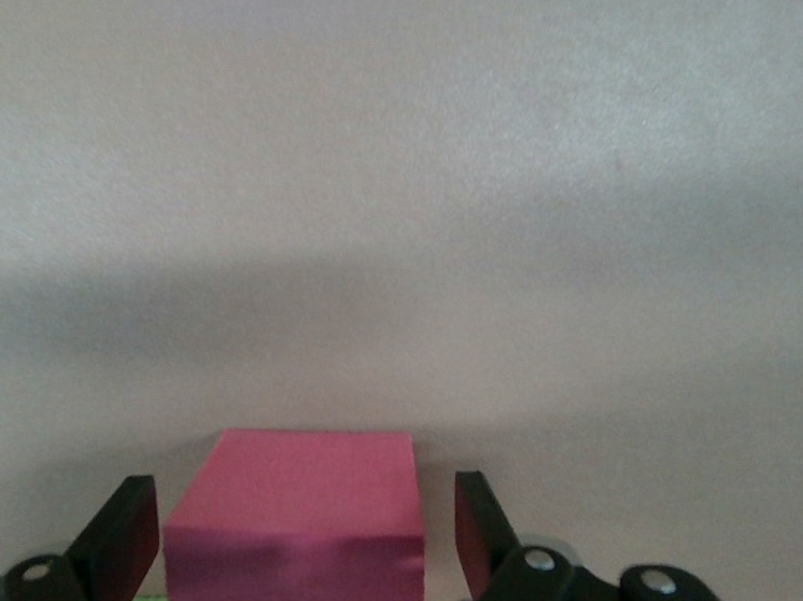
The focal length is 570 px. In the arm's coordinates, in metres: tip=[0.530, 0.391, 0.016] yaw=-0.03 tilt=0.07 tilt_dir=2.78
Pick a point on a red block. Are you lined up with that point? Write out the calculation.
Red block: at (295, 529)
Going straight down, the gripper lands at: (307, 485)
Error right in the picture ≈ 0.002 m
Error up in the picture ≈ 0.006 m, ignoring height (the point only appears below the landing spot because of the viewpoint)
Picture right, in the arm's axes = (cos(yaw), sin(yaw)) = (cos(-0.03), sin(-0.03)) = (1.000, -0.030)
Picture up, in the arm's axes = (-sin(yaw), cos(yaw)) = (0.030, 1.000)
Move = error right × picture right + error up × picture up = 0.002 × (1.000, -0.030) + 0.006 × (0.030, 1.000) = (0.002, 0.006) m
Goal = tip + move = (0.530, 0.391) + (0.002, 0.006) = (0.532, 0.397) m
Distance to move = √(0.002² + 0.006²) = 0.006 m
Lined up (within 0.02 m)? 0.006 < 0.02, so yes
